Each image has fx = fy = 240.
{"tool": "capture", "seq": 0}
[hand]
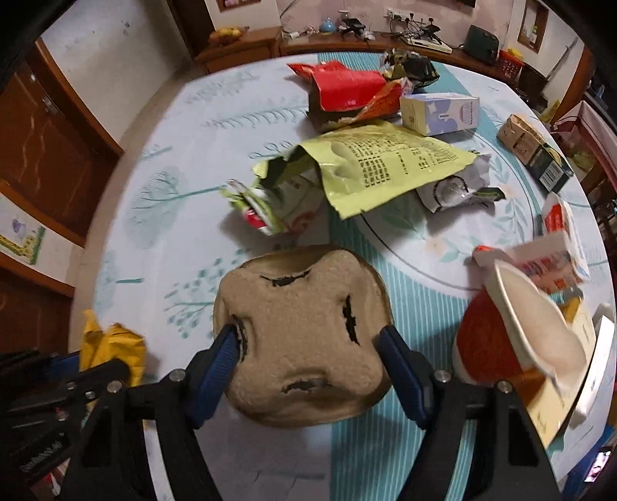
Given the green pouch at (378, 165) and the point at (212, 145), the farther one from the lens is the point at (212, 145).
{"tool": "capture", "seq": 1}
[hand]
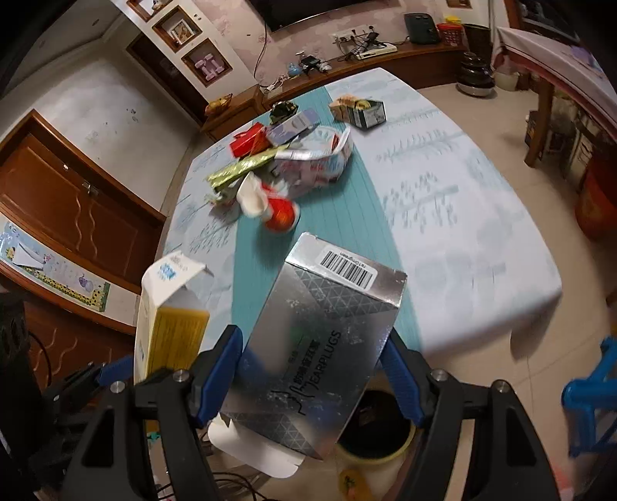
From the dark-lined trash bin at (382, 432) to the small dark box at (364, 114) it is 81.7 centimeters.
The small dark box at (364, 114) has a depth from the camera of 32.1 centimeters.
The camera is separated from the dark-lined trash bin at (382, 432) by 57.3 centimeters.
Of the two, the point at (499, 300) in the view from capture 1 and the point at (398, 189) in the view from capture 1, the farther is the point at (398, 189) in the view from capture 1.
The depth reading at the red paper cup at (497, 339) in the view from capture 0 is 8.1 centimeters.
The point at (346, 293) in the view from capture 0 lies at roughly 10.0 centimeters from the camera.
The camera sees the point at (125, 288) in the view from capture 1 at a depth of 149.5 centimeters.
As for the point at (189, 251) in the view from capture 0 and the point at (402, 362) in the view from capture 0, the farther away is the point at (189, 251) in the view from capture 0.
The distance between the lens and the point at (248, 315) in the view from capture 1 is 29.3 centimeters.
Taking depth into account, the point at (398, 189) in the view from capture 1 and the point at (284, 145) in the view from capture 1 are 25.1 centimeters apart.
